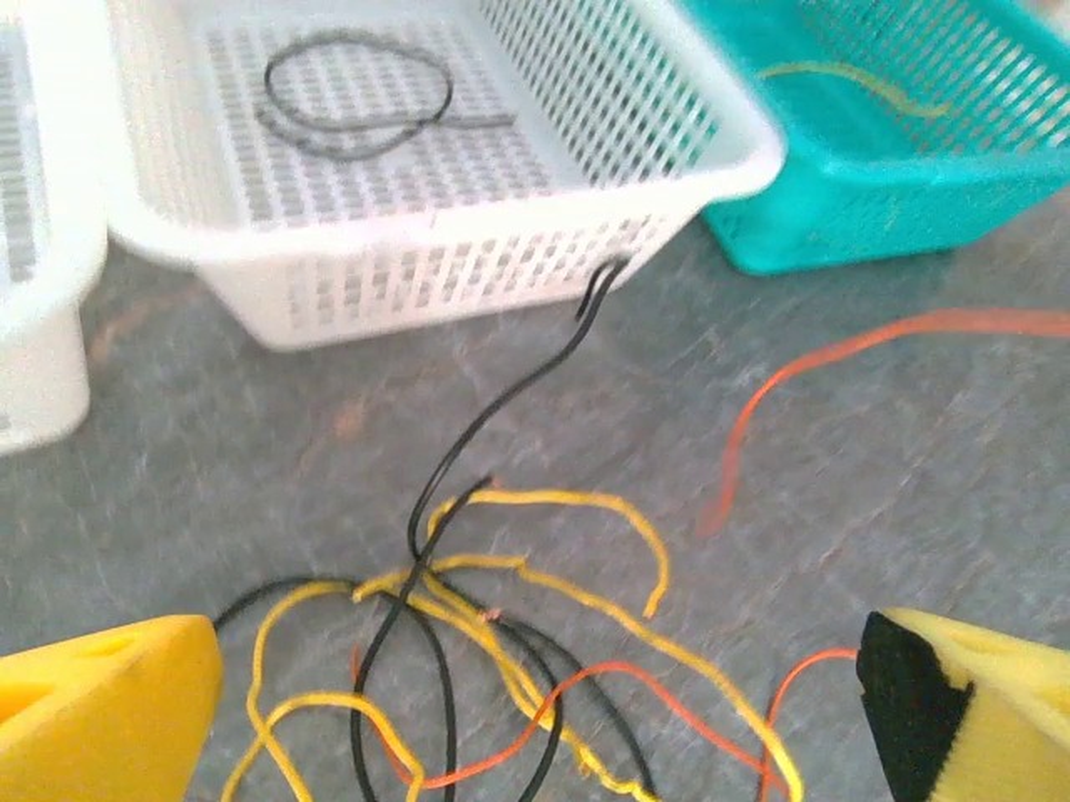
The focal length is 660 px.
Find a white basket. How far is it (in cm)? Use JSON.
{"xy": [637, 129], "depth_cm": 34.5}
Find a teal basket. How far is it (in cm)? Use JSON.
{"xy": [878, 182], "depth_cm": 28.3}
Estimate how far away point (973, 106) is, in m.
0.439
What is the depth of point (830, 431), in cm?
33.7
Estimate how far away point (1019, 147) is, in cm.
41.7
